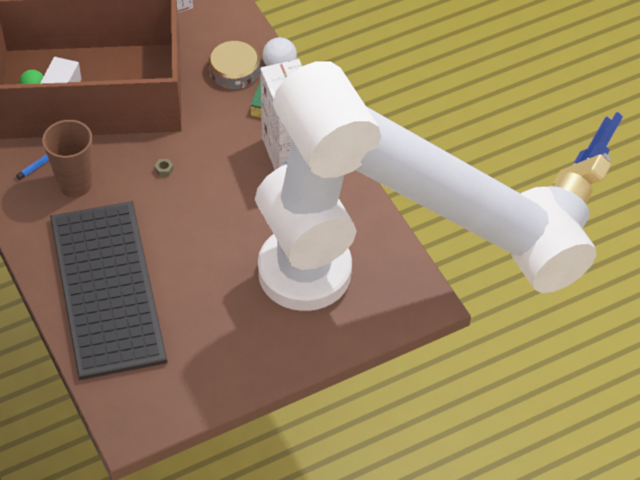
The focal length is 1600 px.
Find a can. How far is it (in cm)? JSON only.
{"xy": [234, 65], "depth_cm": 263.7}
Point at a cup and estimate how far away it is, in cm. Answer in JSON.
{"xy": [70, 156], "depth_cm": 241.7}
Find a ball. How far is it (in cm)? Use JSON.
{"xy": [279, 51], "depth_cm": 263.4}
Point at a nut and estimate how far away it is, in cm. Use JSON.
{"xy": [164, 164], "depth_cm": 254.7}
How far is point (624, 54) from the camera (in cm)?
377.7
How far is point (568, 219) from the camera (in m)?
2.342
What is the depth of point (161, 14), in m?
2.649
